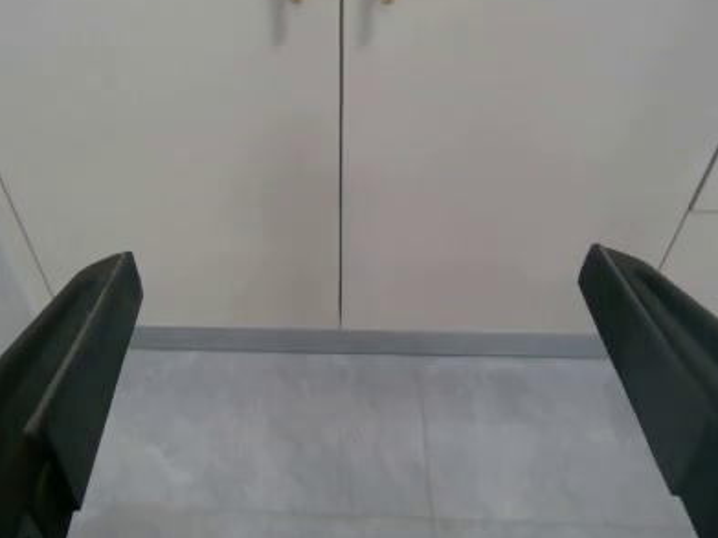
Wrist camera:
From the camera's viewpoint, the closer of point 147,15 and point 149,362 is point 147,15.
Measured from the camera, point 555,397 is 95.6 centimeters away.
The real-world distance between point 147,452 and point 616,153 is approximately 74.1 centimeters.
